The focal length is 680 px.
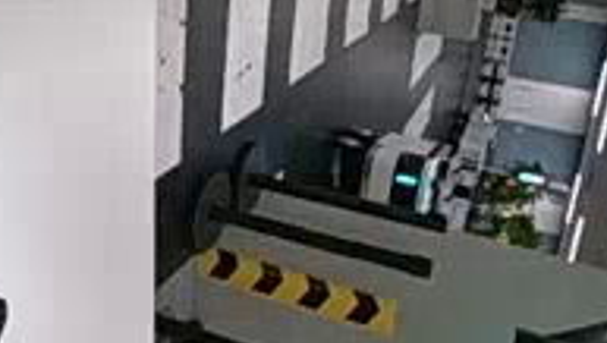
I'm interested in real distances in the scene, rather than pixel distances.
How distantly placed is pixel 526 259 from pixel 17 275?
2792mm

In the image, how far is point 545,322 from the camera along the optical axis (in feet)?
8.62

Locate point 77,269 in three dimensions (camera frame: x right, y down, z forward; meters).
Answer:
(-0.192, 0.081, 0.578)

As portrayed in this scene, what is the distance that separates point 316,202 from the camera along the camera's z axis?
10.847ft

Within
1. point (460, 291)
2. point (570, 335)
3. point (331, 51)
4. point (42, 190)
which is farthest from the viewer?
point (331, 51)

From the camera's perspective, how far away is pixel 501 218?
1028.6 cm

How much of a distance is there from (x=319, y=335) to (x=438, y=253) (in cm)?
67.4

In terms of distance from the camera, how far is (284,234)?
2.56 meters

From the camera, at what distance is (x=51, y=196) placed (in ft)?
1.70

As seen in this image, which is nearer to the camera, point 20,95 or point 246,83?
point 20,95

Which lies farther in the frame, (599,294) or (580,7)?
(580,7)

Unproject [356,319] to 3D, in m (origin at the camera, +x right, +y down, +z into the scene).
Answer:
(0.190, 0.532, 2.577)

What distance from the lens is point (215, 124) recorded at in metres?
2.63

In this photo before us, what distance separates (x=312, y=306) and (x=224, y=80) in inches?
36.11

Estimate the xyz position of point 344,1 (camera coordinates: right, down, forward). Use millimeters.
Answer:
(235, -990, 3896)

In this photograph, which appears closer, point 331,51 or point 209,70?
point 209,70

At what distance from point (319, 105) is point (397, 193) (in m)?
0.74

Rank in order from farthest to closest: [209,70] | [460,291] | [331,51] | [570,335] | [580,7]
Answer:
[580,7], [331,51], [460,291], [209,70], [570,335]

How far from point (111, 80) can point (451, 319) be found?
2.22 m

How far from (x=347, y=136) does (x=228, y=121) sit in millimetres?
1921

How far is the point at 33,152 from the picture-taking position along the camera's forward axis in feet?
1.59

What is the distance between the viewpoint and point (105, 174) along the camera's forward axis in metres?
0.58

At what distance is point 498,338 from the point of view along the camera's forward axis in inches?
97.33
